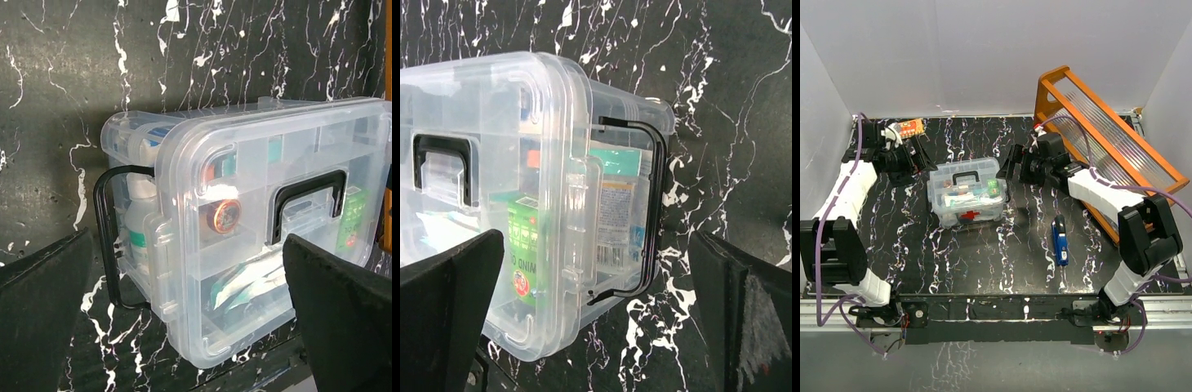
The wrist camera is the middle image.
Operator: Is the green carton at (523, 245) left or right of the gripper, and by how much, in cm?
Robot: About 4.1 centimetres to the left, I think.
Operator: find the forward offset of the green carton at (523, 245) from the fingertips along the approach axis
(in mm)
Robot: Roughly 11 millimetres.
